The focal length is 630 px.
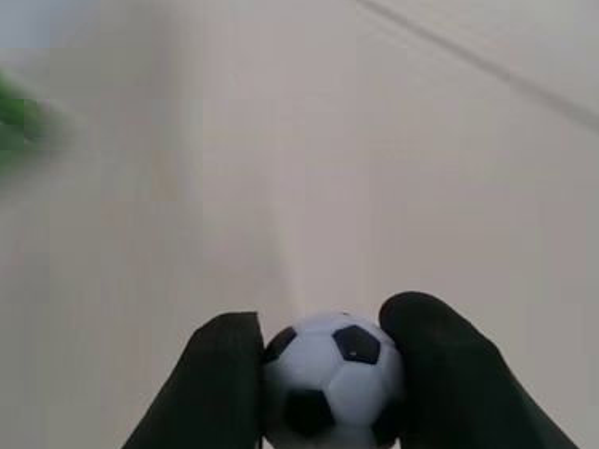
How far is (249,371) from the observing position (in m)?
0.076

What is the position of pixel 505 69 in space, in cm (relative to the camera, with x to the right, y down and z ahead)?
(8.9, -6.7, 27.9)

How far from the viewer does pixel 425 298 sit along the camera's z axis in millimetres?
92

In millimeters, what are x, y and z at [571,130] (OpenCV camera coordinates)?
(110, -38, 260)

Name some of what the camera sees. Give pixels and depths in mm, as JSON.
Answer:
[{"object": "soccer ball", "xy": [333, 392], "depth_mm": 78}]

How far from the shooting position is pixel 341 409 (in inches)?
3.04

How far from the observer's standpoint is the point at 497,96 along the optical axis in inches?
10.48

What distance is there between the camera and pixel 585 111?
0.269m

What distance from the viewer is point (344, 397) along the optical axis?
0.078 metres

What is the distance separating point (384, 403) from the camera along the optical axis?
0.079 metres

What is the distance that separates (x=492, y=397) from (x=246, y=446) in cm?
2.7

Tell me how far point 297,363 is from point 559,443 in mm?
32

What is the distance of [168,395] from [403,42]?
237 mm

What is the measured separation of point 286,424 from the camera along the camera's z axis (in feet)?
0.260
